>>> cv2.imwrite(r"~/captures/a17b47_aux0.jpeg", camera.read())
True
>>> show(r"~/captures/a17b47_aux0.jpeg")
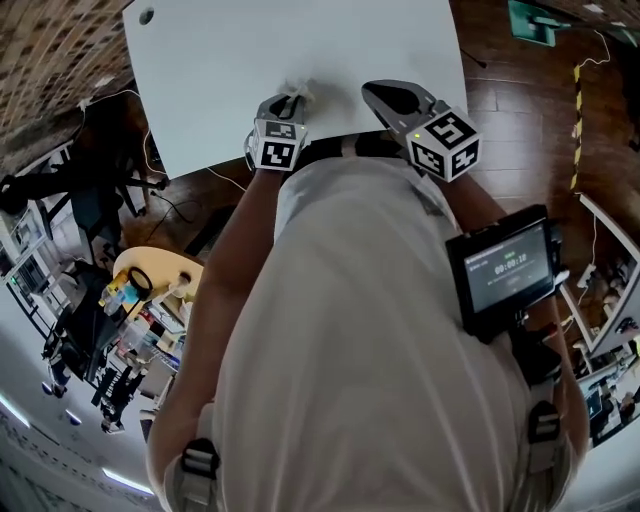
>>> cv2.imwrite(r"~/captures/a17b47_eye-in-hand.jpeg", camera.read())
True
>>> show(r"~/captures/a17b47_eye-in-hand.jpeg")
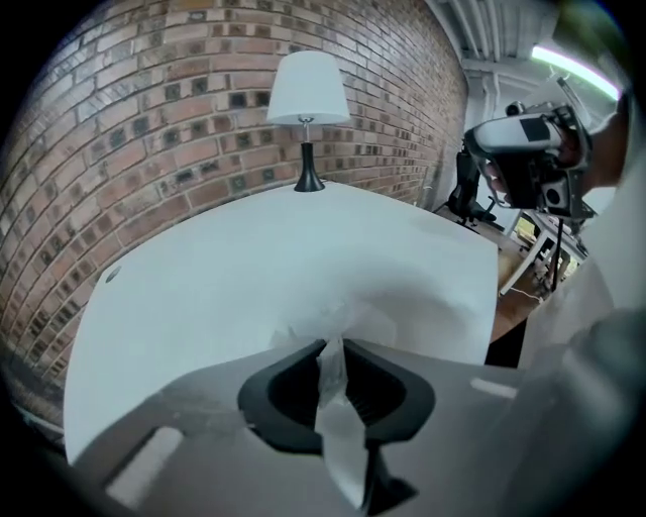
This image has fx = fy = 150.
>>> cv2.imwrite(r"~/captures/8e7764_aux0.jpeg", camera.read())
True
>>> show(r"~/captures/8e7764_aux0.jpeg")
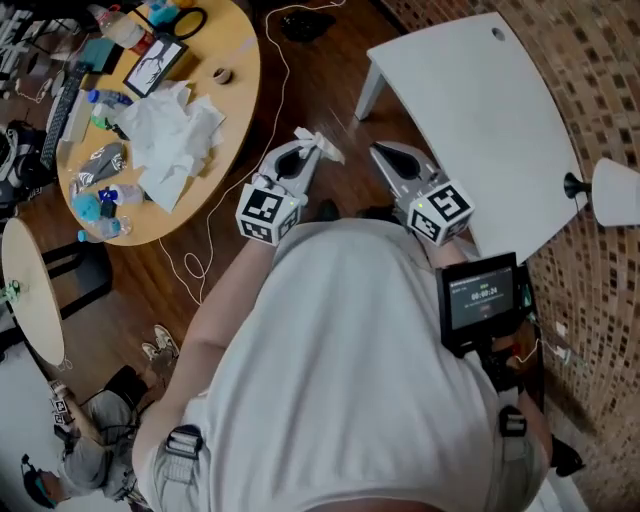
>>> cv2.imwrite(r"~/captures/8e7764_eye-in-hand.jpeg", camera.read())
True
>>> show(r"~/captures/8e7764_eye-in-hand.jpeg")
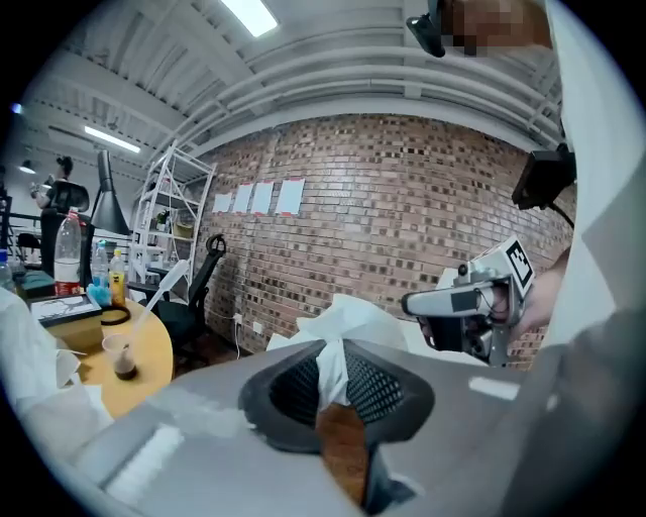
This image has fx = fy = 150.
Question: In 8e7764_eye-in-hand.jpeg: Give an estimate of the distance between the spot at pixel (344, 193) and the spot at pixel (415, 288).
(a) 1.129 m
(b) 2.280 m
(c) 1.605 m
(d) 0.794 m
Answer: (d)

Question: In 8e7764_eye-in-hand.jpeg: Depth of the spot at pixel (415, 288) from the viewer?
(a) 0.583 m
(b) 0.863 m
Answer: (b)

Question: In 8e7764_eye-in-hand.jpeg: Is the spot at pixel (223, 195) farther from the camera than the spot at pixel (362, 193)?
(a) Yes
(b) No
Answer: (a)

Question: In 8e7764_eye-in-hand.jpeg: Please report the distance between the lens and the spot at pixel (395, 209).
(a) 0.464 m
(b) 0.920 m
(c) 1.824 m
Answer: (b)

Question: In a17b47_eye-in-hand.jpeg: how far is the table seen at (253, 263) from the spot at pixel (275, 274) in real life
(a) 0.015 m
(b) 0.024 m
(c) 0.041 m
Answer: (c)

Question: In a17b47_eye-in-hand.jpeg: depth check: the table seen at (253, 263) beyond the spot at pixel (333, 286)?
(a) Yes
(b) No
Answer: (a)

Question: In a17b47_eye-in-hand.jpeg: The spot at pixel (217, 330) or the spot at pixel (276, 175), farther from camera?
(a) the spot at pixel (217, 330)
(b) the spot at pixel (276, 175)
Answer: (b)

